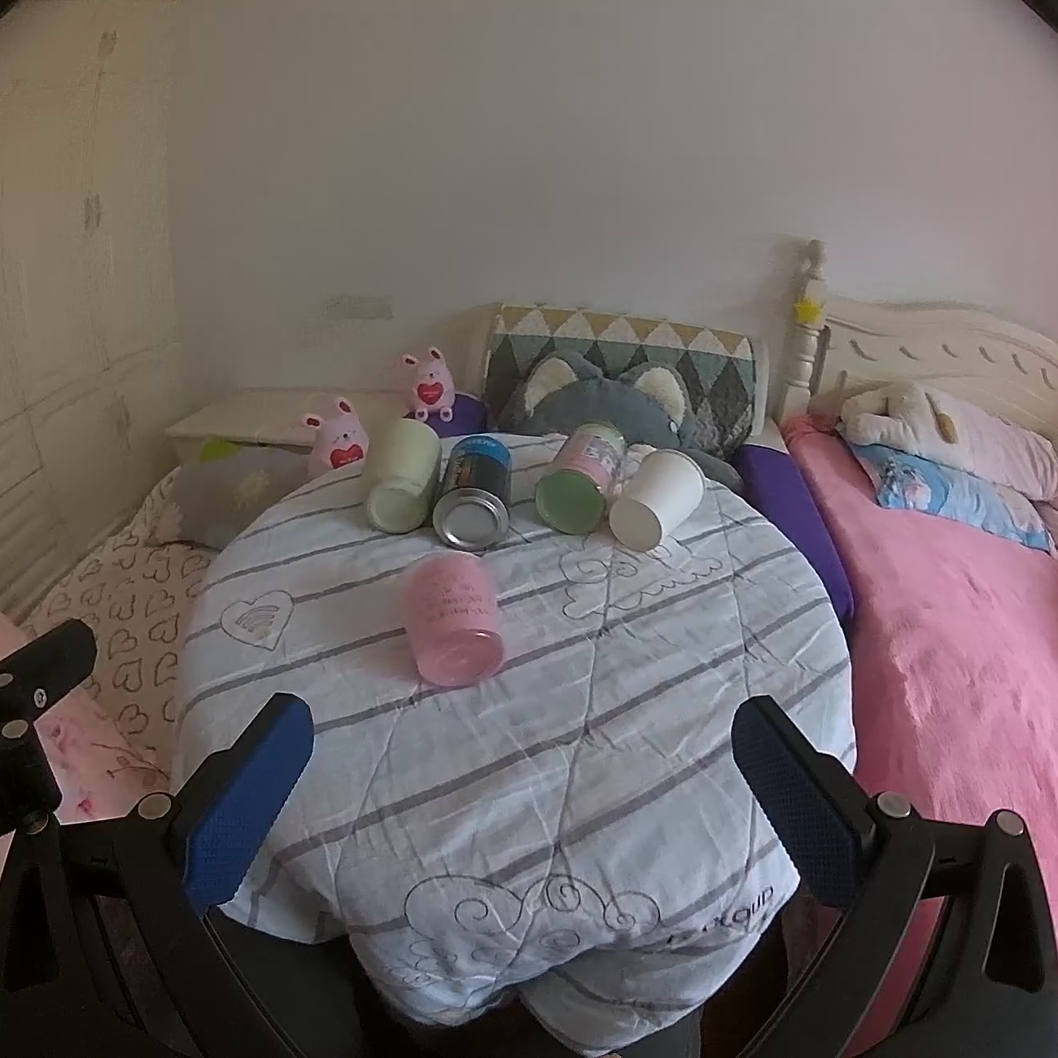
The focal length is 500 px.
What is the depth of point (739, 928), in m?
0.21
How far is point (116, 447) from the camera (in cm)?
147.2
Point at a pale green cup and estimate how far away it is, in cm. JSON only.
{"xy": [404, 477], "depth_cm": 43.2}
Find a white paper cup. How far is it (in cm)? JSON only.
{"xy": [656, 497], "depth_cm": 42.3}
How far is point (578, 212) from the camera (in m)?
1.10
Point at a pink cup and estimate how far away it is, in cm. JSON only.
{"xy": [452, 623], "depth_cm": 29.4}
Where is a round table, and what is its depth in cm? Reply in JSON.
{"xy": [611, 733], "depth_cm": 28.4}
